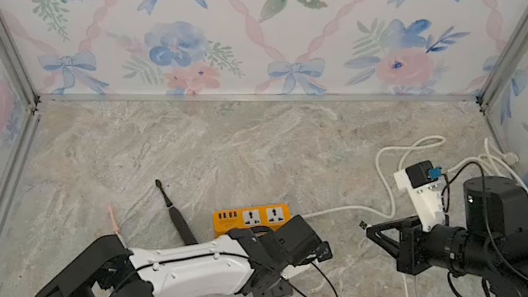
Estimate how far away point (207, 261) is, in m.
0.582
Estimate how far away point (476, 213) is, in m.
0.574
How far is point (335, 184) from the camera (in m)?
1.067
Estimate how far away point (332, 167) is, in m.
1.100
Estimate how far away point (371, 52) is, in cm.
116.6
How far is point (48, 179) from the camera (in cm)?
107.6
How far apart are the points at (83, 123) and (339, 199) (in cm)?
64.2
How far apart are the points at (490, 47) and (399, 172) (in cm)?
67.1
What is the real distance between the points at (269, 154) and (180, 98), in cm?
30.1
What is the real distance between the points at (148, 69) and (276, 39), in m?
0.329
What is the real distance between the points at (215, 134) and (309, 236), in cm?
50.6
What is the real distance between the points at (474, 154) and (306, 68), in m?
0.446
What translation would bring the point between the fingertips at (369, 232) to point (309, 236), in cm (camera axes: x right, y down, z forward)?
-9.8, 0.0, -3.3
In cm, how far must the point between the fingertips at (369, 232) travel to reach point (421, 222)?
10.6
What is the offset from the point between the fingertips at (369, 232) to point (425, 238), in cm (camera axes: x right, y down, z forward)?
4.9, -0.9, -9.4
